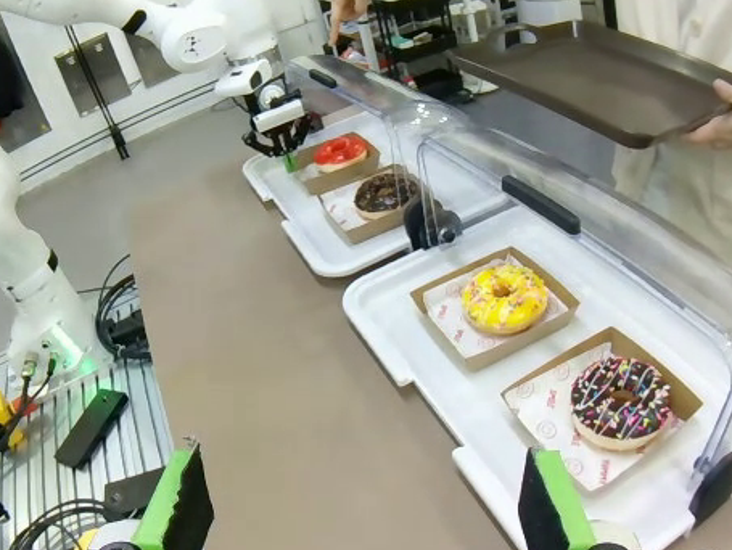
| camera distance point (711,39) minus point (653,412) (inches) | 3.9 |
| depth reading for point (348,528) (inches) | 18.9 |
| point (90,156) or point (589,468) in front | point (589,468) |
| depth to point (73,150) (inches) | 156.7 |
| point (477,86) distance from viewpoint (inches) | 130.7 |
